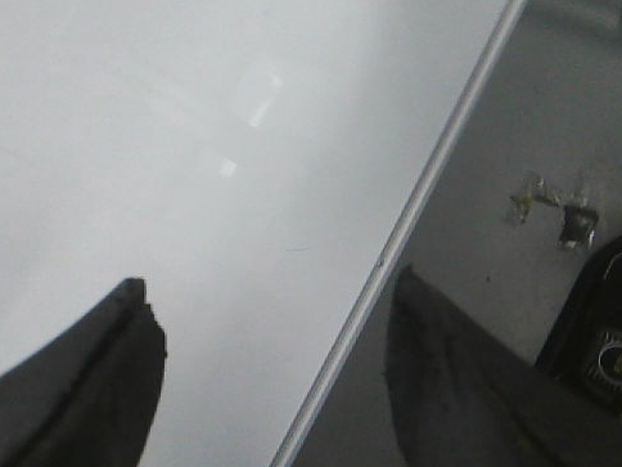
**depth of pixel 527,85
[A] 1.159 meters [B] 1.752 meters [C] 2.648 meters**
A

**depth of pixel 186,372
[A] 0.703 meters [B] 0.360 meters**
B

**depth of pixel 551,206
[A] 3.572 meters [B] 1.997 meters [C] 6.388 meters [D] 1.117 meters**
D

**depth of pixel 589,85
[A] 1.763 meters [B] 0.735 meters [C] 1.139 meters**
C

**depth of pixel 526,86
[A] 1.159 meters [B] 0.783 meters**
A

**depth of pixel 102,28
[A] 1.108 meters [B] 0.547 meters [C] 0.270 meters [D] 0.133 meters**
C

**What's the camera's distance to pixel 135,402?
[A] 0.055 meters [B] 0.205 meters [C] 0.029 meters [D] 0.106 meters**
D

